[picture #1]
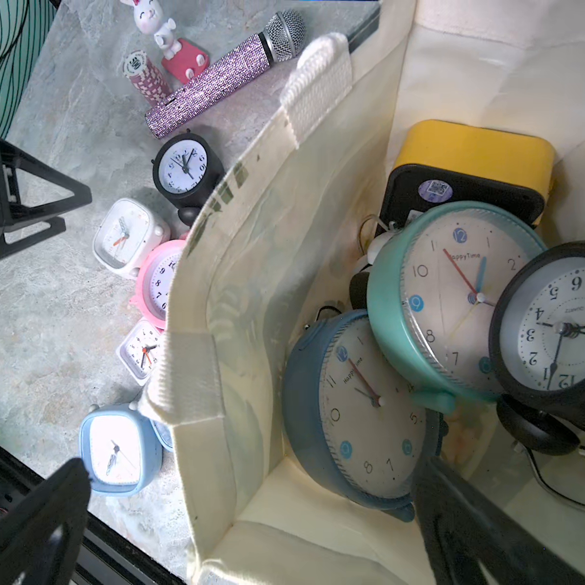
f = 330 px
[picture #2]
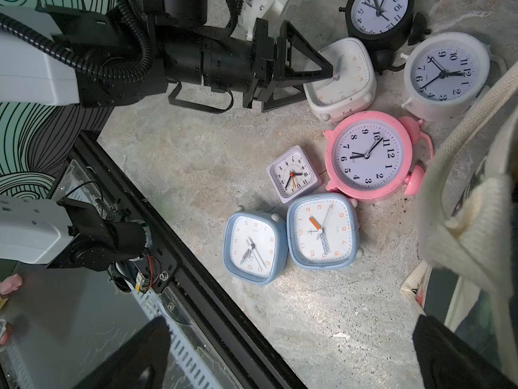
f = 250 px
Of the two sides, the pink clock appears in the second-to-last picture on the left.
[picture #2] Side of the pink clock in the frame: right.
